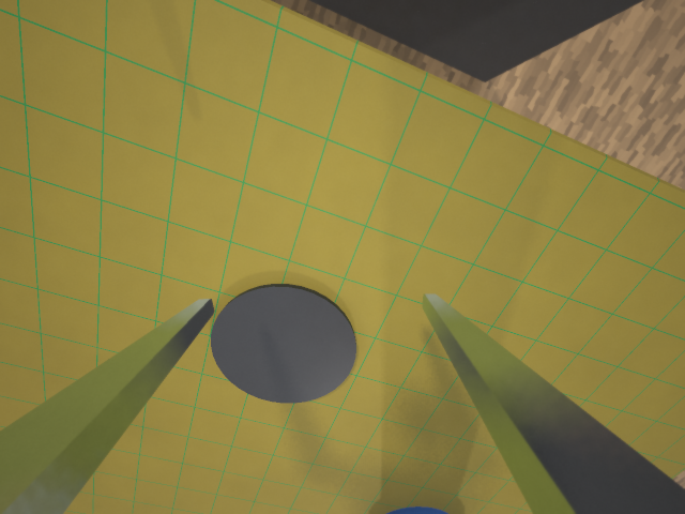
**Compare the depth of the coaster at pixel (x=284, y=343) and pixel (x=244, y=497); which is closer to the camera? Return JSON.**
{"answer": "coaster at pixel (x=284, y=343)"}

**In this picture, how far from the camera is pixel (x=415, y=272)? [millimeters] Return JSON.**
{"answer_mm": 152}

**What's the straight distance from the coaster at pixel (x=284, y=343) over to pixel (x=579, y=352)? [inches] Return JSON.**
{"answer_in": 7.9}

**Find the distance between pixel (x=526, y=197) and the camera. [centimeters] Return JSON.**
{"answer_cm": 13.7}

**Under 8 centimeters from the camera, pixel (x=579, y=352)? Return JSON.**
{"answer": false}

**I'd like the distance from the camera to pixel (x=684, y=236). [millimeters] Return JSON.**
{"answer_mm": 146}

